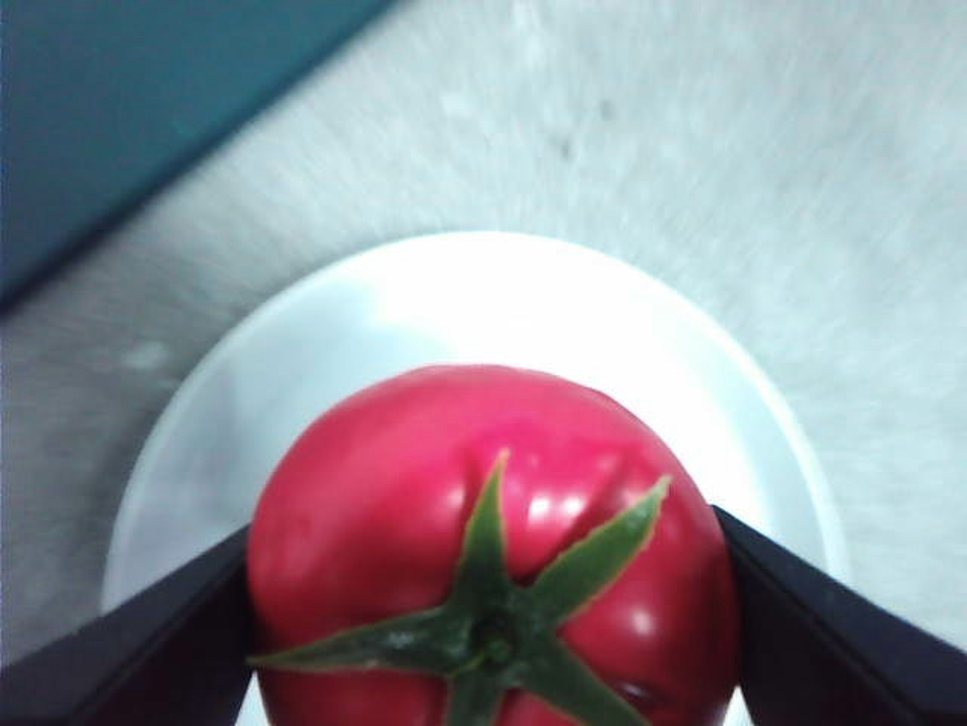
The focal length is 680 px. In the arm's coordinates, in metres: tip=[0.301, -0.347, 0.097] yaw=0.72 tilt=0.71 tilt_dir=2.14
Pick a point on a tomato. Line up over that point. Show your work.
Tomato: at (493, 530)
Going straight down, the gripper lands at: (500, 528)
Gap right in the picture ≈ -0.004 m
Gap up in the picture ≈ -0.003 m
Picture right, in the arm's axes = (cos(yaw), sin(yaw)) = (cos(0.72), sin(0.72)) = (0.752, 0.659)
Picture up, in the arm's axes = (-sin(yaw), cos(yaw)) = (-0.659, 0.752)
Move = gap right * picture right + gap up * picture up = -0.004 * (0.752, 0.659) + (-0.003) * (-0.659, 0.752) = (-0.001, -0.005) m
Target = tip + move = (0.301, -0.347) + (-0.001, -0.005) = (0.300, -0.352) m
Distance to move = sqrt((-0.001)^2 + (-0.005)^2) = 0.005 m
Lined up before the move (within 0.02 m)? 0.005 < 0.02, so yes
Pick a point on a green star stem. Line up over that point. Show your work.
Green star stem: at (493, 626)
Going straight down, the gripper lands at: (500, 528)
Gap right in the picture ≈ -0.004 m
Gap up in the picture ≈ -0.017 m
Picture right, in the arm's axes = (cos(yaw), sin(yaw)) = (cos(0.72), sin(0.72)) = (0.752, 0.659)
Picture up, in the arm's axes = (-sin(yaw), cos(yaw)) = (-0.659, 0.752)
Move = gap right * picture right + gap up * picture up = -0.004 * (0.752, 0.659) + (-0.017) * (-0.659, 0.752) = (0.008, -0.015) m
Target = tip + move = (0.301, -0.347) + (0.008, -0.015) = (0.309, -0.362) m
Distance to move = sqrt(0.008^2 + (-0.015)^2) = 0.017 m
Lined up before the move (within 0.02 m)? 0.017 < 0.02, so yes
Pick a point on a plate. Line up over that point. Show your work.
Plate: at (301, 362)
Going straight down, the gripper lands at: (500, 528)
Gap right in the picture ≈ -0.047 m
Gap up in the picture ≈ 0.054 m
Picture right, in the arm's axes = (cos(yaw), sin(yaw)) = (cos(0.72), sin(0.72)) = (0.752, 0.659)
Picture up, in the arm's axes = (-sin(yaw), cos(yaw)) = (-0.659, 0.752)
Move = gap right * picture right + gap up * picture up = -0.047 * (0.752, 0.659) + 0.054 * (-0.659, 0.752) = (-0.071, 0.010) m
Target = tip + move = (0.301, -0.347) + (-0.071, 0.010) = (0.230, -0.337) m
Distance to move = sqrt((-0.071)^2 + 0.010^2) = 0.072 m
Lined up before the move (within 0.02 m)? 0.072 >= 0.02, so no
